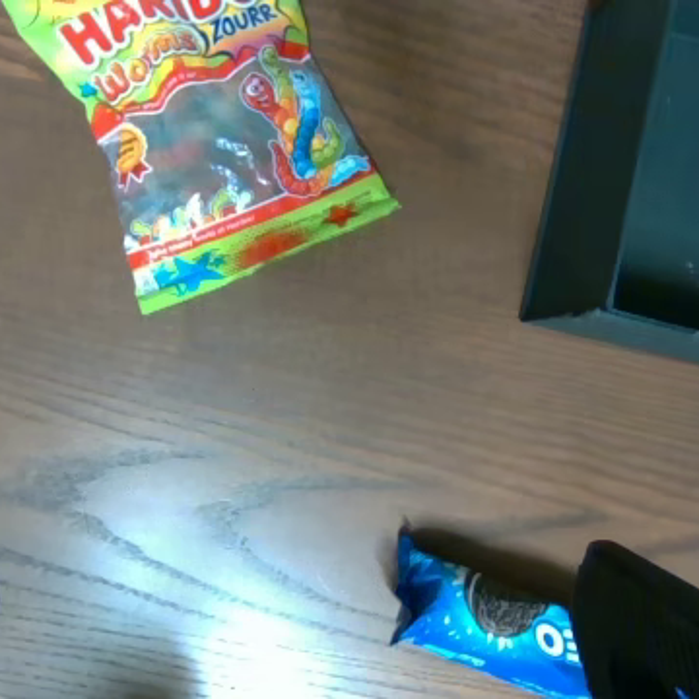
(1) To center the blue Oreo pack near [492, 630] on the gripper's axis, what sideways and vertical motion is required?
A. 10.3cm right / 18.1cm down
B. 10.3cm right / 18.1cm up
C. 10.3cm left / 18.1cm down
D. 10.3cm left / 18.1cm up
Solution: A
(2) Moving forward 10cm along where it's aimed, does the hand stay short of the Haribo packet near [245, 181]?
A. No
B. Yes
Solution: B
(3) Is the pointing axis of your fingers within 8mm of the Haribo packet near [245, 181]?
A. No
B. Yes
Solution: A
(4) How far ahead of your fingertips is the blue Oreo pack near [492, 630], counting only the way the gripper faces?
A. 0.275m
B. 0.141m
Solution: B
